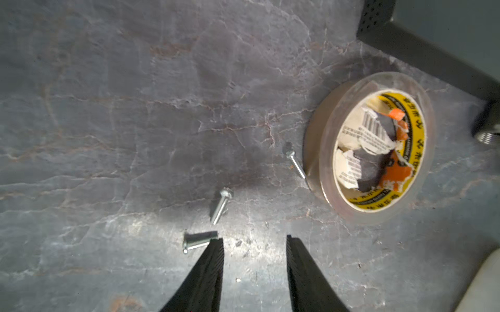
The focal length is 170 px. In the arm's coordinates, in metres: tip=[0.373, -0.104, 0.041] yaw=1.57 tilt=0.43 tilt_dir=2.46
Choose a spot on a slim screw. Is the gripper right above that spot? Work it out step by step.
Slim screw: pixel (226, 193)
Spot straight below the gripper: (241, 223)
Error right in the picture ≈ -0.010 m
Error up in the picture ≈ 0.022 m
Picture right, in the arm's axes = (cos(yaw), sin(yaw)) = (cos(1.57), sin(1.57)) = (0.001, 1.000)
Picture up, in the arm's axes = (-sin(yaw), cos(yaw)) = (-1.000, 0.001)
Move = error right × picture right + error up × picture up = -0.010 × (0.001, 1.000) + 0.022 × (-1.000, 0.001) = (-0.022, -0.010) m
Goal = tip + move = (0.373, -0.104) + (-0.022, -0.010) = (0.351, -0.114) m
Distance to move = √((-0.022)² + (-0.010)²) = 0.024 m
Lined up (within 0.02 m)? 0.024 ≥ 0.02, so no
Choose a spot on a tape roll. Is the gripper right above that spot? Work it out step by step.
Tape roll: pixel (370, 207)
Spot straight below the gripper: (241, 223)
Error right in the picture ≈ 0.094 m
Error up in the picture ≈ 0.007 m
Picture right, in the arm's axes = (cos(yaw), sin(yaw)) = (cos(1.57), sin(1.57)) = (0.001, 1.000)
Picture up, in the arm's axes = (-sin(yaw), cos(yaw)) = (-1.000, 0.001)
Move = error right × picture right + error up × picture up = 0.094 × (0.001, 1.000) + 0.007 × (-1.000, 0.001) = (-0.007, 0.094) m
Goal = tip + move = (0.373, -0.104) + (-0.007, 0.094) = (0.366, -0.010) m
Distance to move = √((-0.007)² + 0.094²) = 0.094 m
Lined up (within 0.02 m)? 0.094 ≥ 0.02, so no
